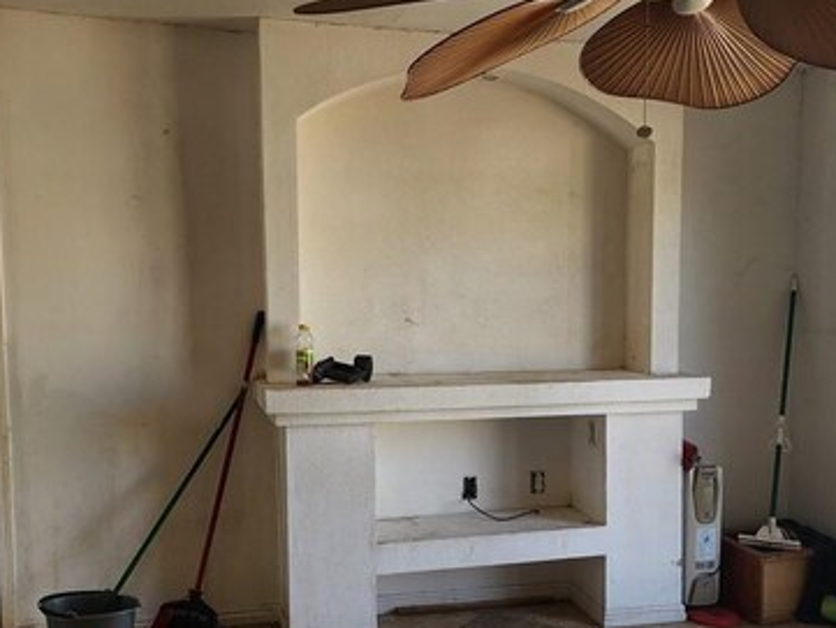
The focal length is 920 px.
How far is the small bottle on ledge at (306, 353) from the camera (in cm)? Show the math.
Edge pixels: (305, 323), (305, 384)
True size ≈ 23.9 cm
Size in pixels = 384 - 323 = 61 px
Distance = focal length * true size / size in pixels = 920 * 23.9 / 61 = 360.5 cm
